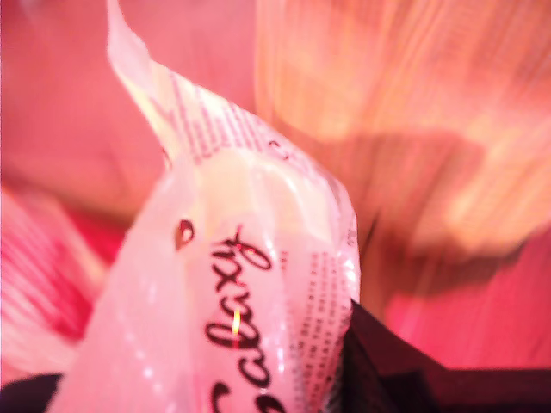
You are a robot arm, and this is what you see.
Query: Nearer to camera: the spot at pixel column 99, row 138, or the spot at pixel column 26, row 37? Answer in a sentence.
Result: The spot at pixel column 99, row 138 is in front.
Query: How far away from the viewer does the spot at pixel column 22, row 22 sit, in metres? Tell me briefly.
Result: Somewhere near 0.338 m.
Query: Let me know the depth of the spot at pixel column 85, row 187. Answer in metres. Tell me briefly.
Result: Roughly 0.257 m from the viewpoint.
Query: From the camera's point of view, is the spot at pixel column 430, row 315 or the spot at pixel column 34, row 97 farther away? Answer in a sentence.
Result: My answer is the spot at pixel column 34, row 97.
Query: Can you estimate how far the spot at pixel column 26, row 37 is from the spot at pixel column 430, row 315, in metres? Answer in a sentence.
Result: The distance is about 0.380 m.
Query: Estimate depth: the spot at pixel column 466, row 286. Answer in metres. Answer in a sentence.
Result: That's 0.235 m.
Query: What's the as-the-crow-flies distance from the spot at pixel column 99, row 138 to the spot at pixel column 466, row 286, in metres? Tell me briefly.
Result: Somewhere around 0.262 m.
